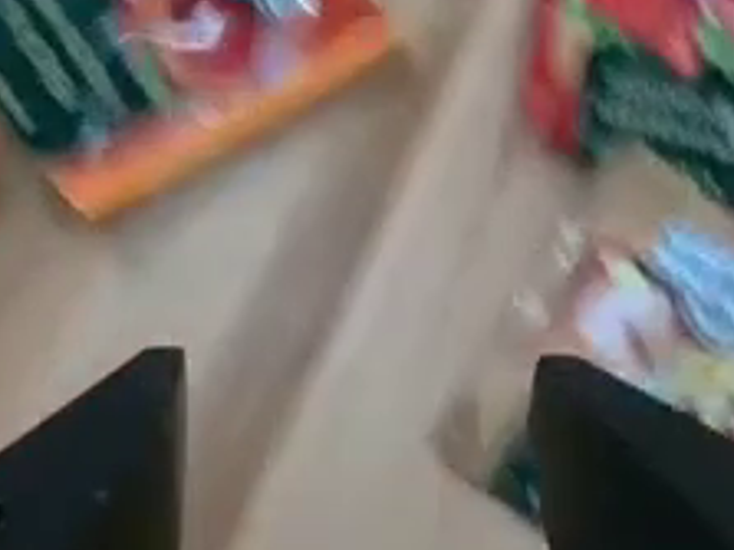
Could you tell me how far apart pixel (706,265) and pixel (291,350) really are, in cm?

8.4 cm

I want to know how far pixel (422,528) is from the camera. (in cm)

19.2 cm

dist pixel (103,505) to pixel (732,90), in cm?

19.7 cm

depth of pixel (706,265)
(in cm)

21.4 cm

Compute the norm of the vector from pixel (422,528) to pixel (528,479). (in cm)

2.2 cm

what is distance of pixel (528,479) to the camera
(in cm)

20.0 cm

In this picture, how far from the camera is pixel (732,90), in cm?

23.4 cm

